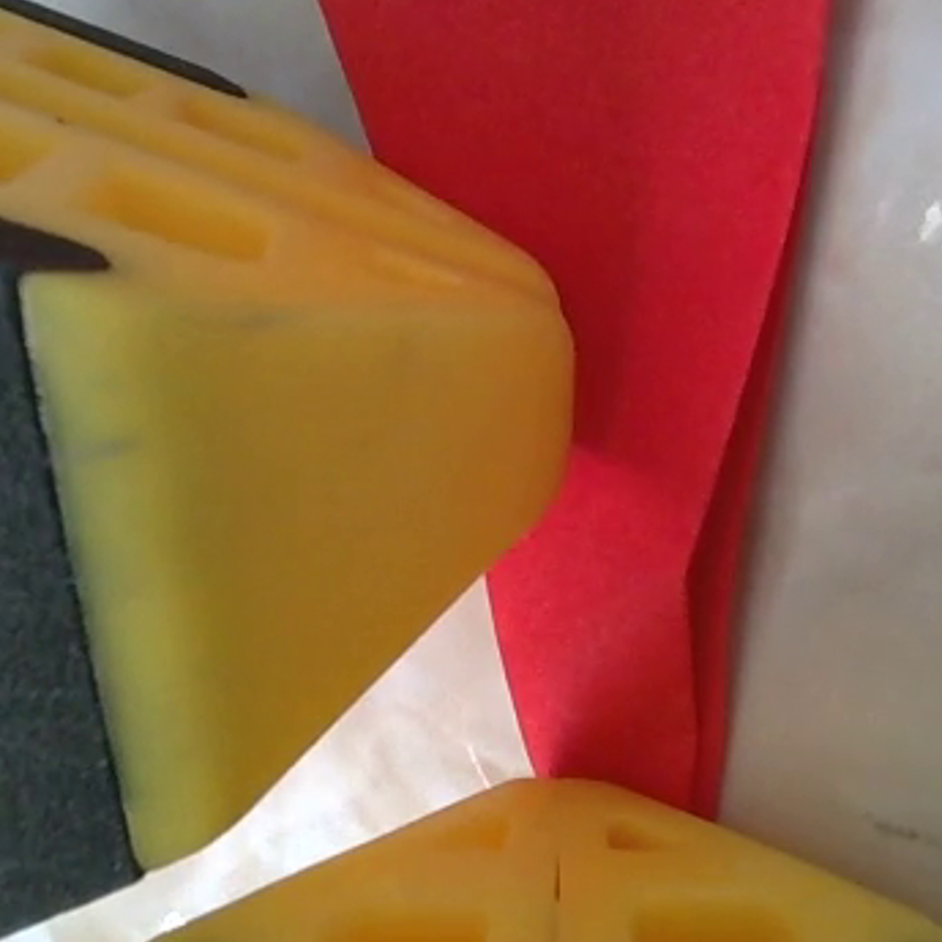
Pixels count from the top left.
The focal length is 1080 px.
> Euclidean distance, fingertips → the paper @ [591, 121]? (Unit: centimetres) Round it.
Distance is 6 centimetres.
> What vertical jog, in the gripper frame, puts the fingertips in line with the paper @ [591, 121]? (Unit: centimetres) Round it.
Move 6 centimetres up.
